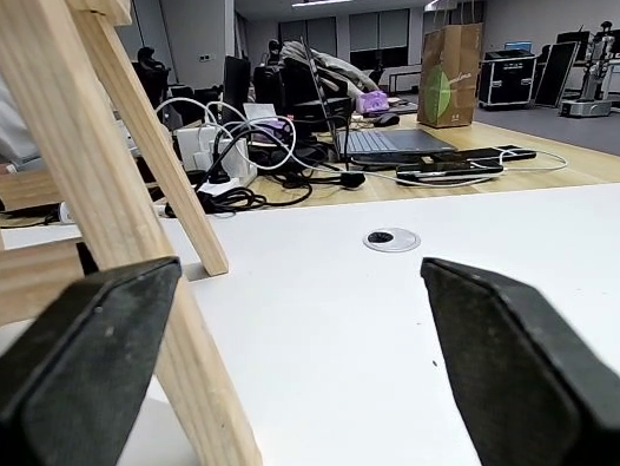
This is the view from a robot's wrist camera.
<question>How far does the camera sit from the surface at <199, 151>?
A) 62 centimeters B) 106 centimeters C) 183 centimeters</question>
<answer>A)</answer>
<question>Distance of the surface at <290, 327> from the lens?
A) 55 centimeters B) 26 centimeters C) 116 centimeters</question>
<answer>B)</answer>
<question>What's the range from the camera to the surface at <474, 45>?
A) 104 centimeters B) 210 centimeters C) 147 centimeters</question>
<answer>A)</answer>
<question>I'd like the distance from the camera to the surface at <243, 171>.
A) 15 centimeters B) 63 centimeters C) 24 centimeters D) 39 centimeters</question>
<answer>B)</answer>
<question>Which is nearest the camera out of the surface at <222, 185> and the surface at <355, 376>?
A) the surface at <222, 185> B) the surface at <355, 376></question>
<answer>B)</answer>
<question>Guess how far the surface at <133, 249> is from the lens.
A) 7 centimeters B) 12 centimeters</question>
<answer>B)</answer>
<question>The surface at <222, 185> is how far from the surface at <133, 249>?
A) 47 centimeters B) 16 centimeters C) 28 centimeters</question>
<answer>A)</answer>
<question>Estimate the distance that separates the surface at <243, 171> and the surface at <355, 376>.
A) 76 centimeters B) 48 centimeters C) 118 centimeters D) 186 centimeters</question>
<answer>B)</answer>
